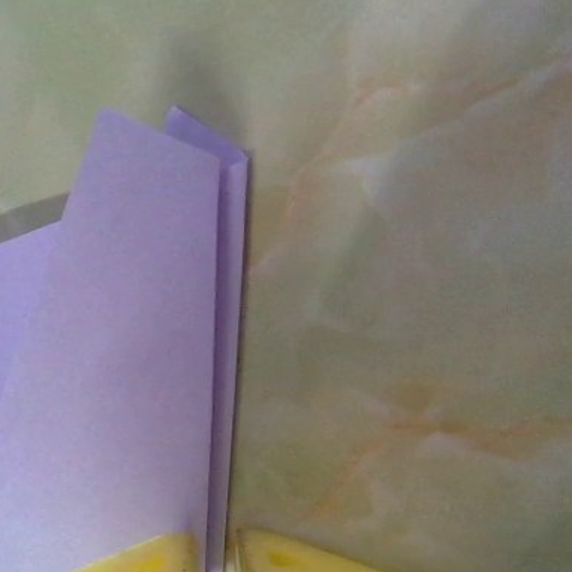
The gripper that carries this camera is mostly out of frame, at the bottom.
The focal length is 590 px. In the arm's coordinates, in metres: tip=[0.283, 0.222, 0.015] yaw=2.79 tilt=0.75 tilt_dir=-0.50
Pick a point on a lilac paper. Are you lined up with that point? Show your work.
Lilac paper: pixel (96, 463)
Spot straight below the gripper: (217, 556)
Gap right in the picture ~ -0.015 m
Gap up in the picture ~ 0.017 m
Picture right, in the arm's axes = (cos(yaw), sin(yaw)) = (cos(2.79), sin(2.79)) = (-0.939, 0.344)
Picture up, in the arm's axes = (-sin(yaw), cos(yaw)) = (-0.344, -0.939)
Move = gap right * picture right + gap up * picture up = -0.015 * (-0.939, 0.344) + 0.017 * (-0.344, -0.939) = (0.008, -0.021) m
New position = tip + move = (0.283, 0.222) + (0.008, -0.021) = (0.291, 0.201) m
Length of the move = sqrt(0.008**2 + (-0.021)**2) = 0.022 m
Lined up (within 0.02 m)? 0.022 >= 0.02, so no
